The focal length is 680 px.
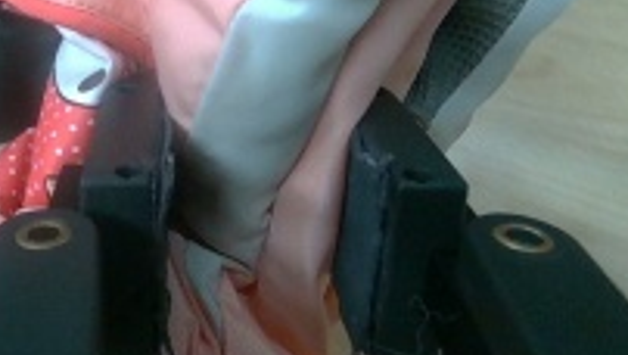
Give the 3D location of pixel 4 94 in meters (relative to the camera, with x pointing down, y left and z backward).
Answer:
(-0.011, 0.043, -0.088)

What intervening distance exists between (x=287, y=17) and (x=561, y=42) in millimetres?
203

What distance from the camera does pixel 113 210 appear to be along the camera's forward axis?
0.210 ft

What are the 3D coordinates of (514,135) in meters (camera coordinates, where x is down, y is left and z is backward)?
(-0.015, -0.063, -0.236)

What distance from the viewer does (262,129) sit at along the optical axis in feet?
0.246

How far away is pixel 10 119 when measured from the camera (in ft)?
0.301

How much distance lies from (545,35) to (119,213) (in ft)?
0.710

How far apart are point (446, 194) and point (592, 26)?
202 mm

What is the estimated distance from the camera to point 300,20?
6.7 centimetres

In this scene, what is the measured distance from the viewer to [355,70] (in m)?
0.078

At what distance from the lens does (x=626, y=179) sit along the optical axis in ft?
0.735

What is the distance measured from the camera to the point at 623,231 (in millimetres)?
218

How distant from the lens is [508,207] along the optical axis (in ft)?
0.743

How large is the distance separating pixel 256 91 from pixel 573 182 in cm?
17.5

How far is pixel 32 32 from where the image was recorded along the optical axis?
8.8 cm

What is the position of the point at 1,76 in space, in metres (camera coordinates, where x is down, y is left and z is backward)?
(-0.014, 0.043, -0.086)
